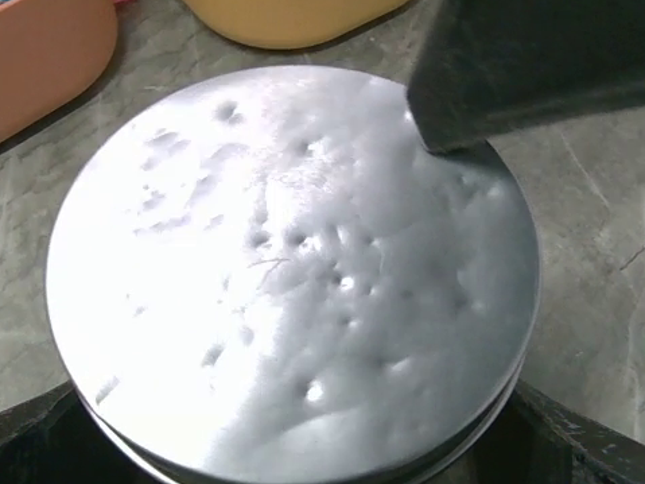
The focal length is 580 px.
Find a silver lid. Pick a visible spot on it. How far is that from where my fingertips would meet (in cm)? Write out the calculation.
Where the fingertips would meet: at (311, 362), depth: about 14.9 cm
Silver lid: at (295, 262), depth: about 9.0 cm
Forward = object depth - fingertip depth = 9.0 - 14.9 = -5.9 cm
Right of the fingertips: about 0.0 cm
Down from the fingertips: about -2.2 cm
Straight-line distance = sqrt(forward^2 + right^2 + down^2) = sqrt((-5.9)^2 + 0.0^2 + (-2.2)^2) = 6.3 cm
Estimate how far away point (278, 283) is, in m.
0.09
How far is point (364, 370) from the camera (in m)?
0.08
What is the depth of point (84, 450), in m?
0.10
